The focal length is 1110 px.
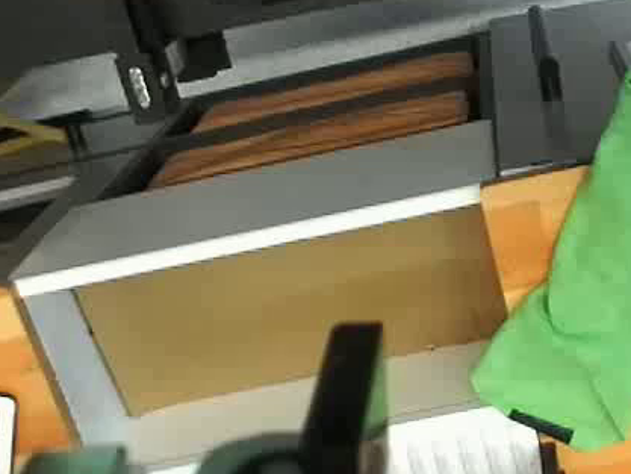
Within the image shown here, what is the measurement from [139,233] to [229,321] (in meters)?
0.10

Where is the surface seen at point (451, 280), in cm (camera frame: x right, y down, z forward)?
(10.5, 3.4, 84.6)

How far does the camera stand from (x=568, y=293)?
0.72m

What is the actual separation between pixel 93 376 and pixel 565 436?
0.38 metres

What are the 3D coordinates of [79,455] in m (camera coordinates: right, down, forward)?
(-0.023, 0.022, 0.118)

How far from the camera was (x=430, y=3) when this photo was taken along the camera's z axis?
1.26 meters

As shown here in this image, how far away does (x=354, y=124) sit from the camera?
1030 mm

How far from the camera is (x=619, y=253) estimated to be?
2.323ft

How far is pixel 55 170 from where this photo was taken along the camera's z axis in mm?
1199

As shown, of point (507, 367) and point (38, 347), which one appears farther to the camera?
point (38, 347)

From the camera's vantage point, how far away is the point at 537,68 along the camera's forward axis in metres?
0.96

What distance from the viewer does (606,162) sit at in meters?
0.69

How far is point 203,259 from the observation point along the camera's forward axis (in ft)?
2.85

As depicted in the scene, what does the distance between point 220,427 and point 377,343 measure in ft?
2.48

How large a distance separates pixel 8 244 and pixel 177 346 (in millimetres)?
168

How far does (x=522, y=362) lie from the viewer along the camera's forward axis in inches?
29.66

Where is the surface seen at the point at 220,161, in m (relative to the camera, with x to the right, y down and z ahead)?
(-0.085, -0.070, 1.058)

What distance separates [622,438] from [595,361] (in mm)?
64

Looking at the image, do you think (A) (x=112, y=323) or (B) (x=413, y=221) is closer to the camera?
(B) (x=413, y=221)

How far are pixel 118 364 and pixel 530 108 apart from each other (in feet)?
1.26
